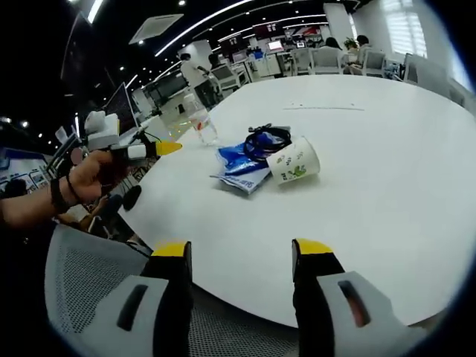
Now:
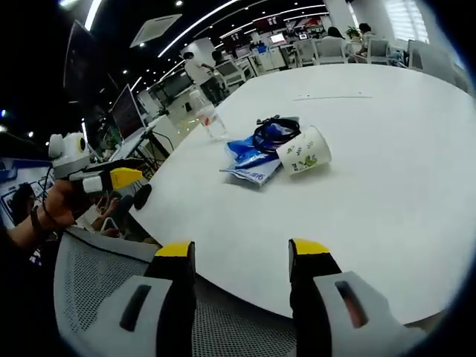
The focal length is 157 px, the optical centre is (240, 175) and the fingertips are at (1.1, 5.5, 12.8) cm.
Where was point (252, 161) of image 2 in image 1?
[242, 169]
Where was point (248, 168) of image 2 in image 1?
[238, 175]
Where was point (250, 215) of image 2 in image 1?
[239, 221]
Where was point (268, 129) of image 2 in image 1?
[260, 137]
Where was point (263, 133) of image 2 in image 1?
[254, 141]
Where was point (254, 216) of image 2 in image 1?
[243, 223]
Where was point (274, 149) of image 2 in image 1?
[265, 157]
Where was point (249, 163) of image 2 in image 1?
[239, 171]
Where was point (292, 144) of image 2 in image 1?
[282, 154]
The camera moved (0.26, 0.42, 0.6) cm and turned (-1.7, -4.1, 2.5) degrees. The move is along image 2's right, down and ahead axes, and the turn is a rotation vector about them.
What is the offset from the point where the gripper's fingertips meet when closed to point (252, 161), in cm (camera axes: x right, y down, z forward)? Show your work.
In image 1: (242, 169)
Lens distortion: small
Without the rotation = (242, 169) rotated by (1.7, 4.1, -2.5) degrees = (253, 164)
Disparity in y = 164 - 161 = 3 px, too small to triangulate
Estimated depth: about 31.8 cm
Right of the camera = (x - centre x) * depth / focal length = (252 - 240) * 31.8 / 157 = 2.4 cm
Down from the camera = (y - centre y) * depth / focal length = (161 - 175) * 31.8 / 157 = -2.8 cm
Offset = (right, down, depth) - fingertips = (2.4, -2.8, 31.8) - (1.1, 5.5, 12.8) = (1.3, -8.3, 19.0) cm
Between the fingers? no
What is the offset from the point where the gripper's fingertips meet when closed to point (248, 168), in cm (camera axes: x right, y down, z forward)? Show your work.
In image 1: (238, 175)
Lens distortion: small
Without the rotation = (238, 175) rotated by (1.7, 4.1, -2.5) degrees = (249, 170)
Disparity in y = 170 - 168 = 2 px, too small to triangulate
Estimated depth: about 32.2 cm
Right of the camera = (x - centre x) * depth / focal length = (248 - 240) * 32.2 / 157 = 1.6 cm
Down from the camera = (y - centre y) * depth / focal length = (168 - 175) * 32.2 / 157 = -1.4 cm
Offset = (right, down, depth) - fingertips = (1.6, -1.4, 32.2) - (1.1, 5.5, 12.8) = (0.5, -6.9, 19.4) cm
Between the fingers? no
